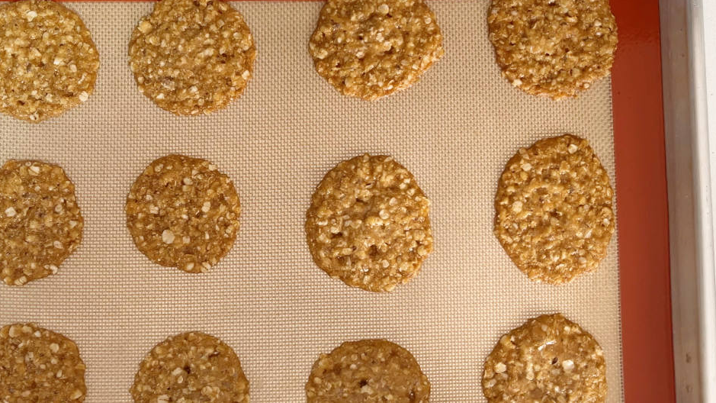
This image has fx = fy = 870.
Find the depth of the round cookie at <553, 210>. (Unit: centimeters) about 33.4 cm
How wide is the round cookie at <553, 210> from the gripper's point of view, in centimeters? about 4.5 cm
